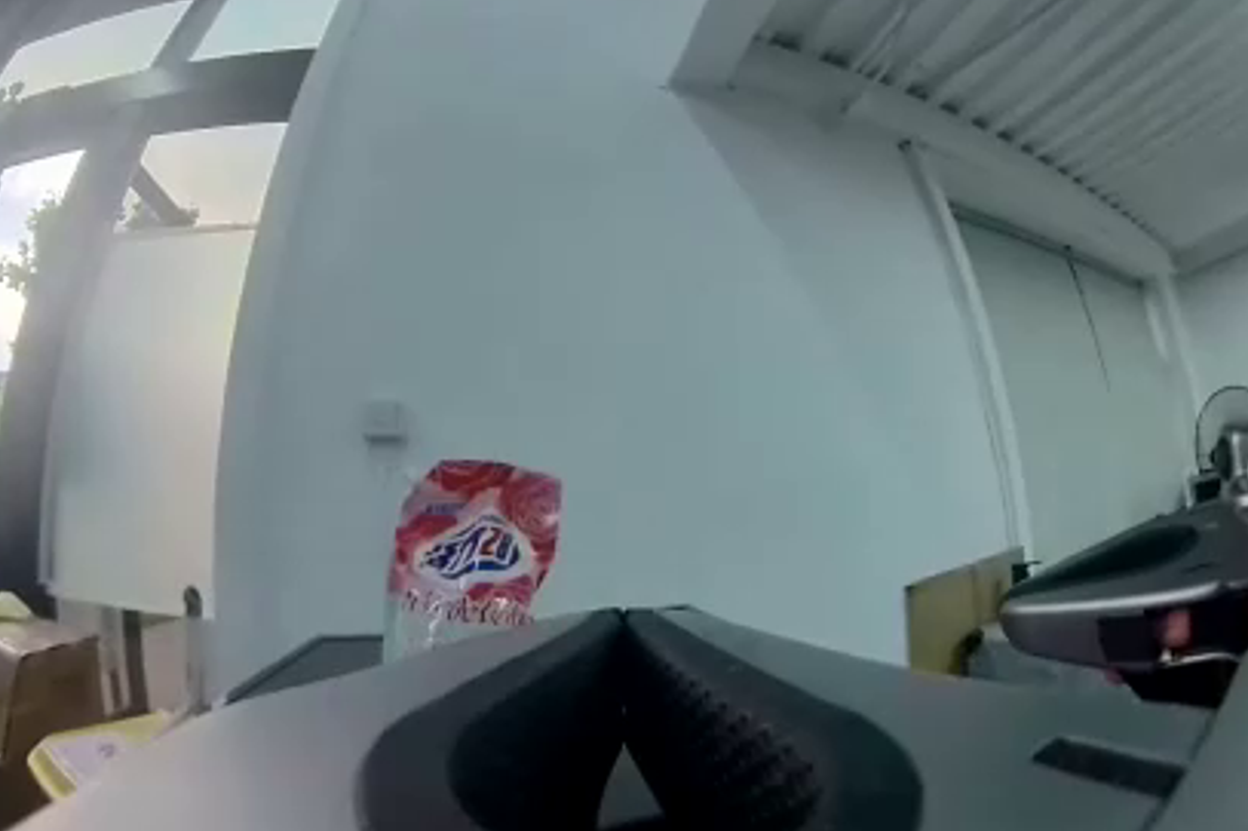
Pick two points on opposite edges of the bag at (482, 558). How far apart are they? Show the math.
Real size ≈ 20.7 cm
Edge pixels: (390, 558), (553, 558)
Size in pixels = 553 - 390 = 163 px
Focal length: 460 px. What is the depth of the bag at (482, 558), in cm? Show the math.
Distance = focal length · real size / size in pixels = 460 · 20.7 / 163 = 58.4 cm
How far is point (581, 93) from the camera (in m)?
1.447
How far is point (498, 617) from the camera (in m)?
0.491
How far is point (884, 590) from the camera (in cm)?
126.5
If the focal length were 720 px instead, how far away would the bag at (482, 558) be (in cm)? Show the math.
Distance = focal length · real size / size in pixels = 720 · 20.7 / 163 = 91.4 cm
